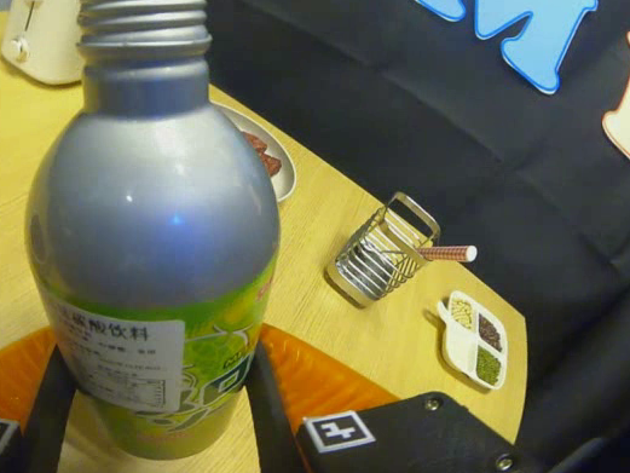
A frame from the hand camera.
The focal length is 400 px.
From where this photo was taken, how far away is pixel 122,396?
Maybe 9.7 cm.

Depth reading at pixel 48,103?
About 36.1 cm.

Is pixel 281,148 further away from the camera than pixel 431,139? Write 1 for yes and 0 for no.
0

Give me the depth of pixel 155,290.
I'd estimate 7.2 cm.

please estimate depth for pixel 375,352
Somewhere near 38.9 cm.

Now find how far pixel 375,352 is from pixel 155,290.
Just about 35.3 cm.

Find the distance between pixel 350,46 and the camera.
The depth is 59.1 cm.

